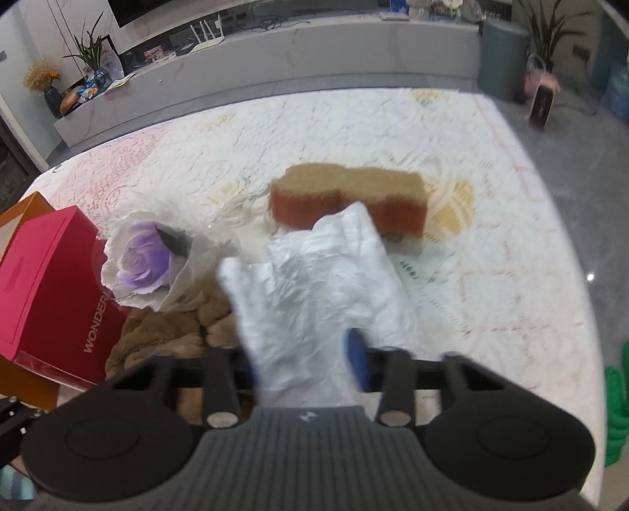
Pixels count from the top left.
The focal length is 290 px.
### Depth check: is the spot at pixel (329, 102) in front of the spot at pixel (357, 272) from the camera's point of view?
Nope

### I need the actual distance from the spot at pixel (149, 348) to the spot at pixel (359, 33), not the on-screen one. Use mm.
1528

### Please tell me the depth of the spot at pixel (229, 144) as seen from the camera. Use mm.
351

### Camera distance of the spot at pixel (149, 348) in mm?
158

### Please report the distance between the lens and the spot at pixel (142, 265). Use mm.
138

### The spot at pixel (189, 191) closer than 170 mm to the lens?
Nope

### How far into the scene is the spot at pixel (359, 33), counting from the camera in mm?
1082

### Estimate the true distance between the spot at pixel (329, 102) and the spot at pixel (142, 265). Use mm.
344

